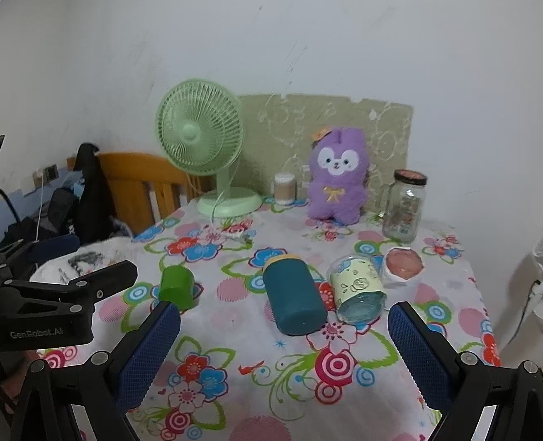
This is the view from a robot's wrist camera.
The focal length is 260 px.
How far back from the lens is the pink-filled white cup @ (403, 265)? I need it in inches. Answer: about 11.9 inches
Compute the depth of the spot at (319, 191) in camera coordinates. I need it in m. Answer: about 0.562 metres
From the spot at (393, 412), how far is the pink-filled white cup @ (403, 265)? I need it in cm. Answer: about 18.8 centimetres
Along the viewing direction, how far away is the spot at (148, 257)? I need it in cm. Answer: about 45.9 centimetres
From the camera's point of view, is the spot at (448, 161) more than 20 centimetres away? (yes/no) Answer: yes
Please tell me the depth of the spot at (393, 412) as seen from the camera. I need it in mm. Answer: about 184 millimetres
